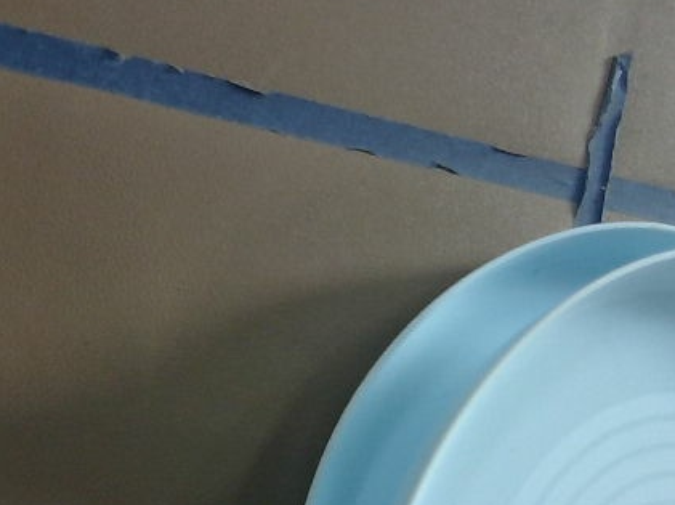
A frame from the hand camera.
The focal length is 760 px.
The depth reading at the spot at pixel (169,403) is 17.3 cm.
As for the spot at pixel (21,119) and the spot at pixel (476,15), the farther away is the spot at pixel (476,15).
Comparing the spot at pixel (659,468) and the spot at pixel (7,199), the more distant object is the spot at pixel (659,468).
